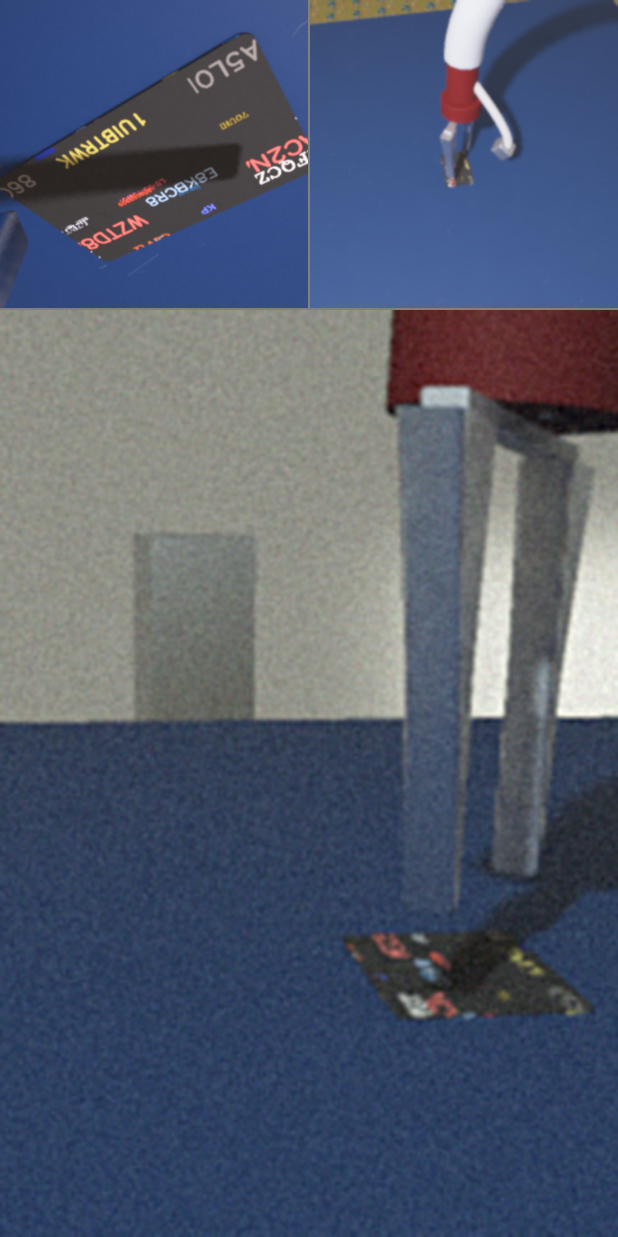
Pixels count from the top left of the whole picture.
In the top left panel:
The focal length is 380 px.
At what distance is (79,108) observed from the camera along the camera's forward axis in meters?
0.10

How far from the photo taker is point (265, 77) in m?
0.10

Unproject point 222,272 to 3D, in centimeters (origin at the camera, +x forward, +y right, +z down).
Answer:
(15.5, 2.8, 4.9)

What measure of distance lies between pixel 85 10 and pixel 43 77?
0.02 metres

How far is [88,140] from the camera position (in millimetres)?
107

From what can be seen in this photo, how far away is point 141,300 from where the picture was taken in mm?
168

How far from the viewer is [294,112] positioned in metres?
0.10

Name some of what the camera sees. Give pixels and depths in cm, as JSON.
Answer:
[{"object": "card", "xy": [169, 155], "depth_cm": 11.1}]

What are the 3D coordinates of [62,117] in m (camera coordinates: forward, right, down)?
(0.103, -0.024, -0.010)

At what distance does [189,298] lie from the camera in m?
0.17

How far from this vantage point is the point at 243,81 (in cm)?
9.5

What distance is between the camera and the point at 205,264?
151 mm
